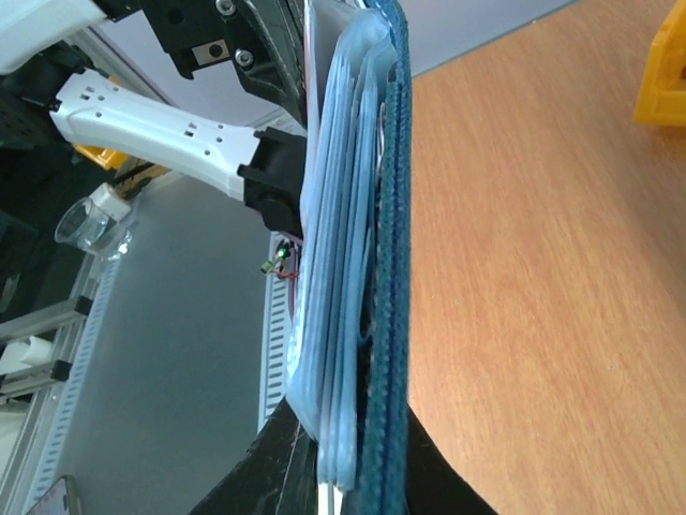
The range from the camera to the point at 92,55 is 625 mm.
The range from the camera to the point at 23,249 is 3127 mm.
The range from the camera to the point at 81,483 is 525 mm.
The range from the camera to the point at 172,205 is 761 mm.
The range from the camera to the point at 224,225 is 651 mm.
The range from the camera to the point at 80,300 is 712 mm.
